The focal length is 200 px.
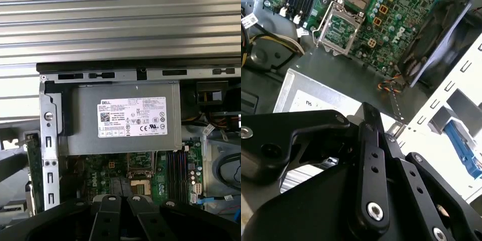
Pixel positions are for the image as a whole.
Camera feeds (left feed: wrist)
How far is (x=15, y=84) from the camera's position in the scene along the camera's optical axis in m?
0.365

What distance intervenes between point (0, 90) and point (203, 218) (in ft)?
1.292

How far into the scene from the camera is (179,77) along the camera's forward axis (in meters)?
0.220

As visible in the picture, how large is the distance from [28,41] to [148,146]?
1.012 ft

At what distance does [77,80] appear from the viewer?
209 millimetres

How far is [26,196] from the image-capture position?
0.950 feet

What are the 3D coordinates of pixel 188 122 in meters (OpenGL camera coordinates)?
(0.126, -0.003, -0.378)

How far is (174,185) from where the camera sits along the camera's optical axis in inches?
14.60

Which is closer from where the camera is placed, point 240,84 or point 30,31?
point 240,84

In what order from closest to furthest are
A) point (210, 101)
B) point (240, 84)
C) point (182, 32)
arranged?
1. point (210, 101)
2. point (240, 84)
3. point (182, 32)

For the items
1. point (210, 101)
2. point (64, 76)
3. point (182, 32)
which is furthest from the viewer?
point (182, 32)

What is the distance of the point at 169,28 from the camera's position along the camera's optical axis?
388 mm

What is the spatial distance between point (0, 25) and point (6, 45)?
4.0 centimetres

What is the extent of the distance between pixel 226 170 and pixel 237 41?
25.1 cm

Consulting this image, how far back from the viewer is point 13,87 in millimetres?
365

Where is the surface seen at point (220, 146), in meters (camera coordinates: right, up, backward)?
(0.182, -0.047, -0.374)

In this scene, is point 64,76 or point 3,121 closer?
point 64,76

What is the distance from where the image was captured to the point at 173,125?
8.99 inches

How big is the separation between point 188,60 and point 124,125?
98 millimetres

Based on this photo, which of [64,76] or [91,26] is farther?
[91,26]

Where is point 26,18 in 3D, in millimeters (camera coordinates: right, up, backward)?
(-180, 196, -367)

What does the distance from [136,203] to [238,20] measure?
17.07 inches

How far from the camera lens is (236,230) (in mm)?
81
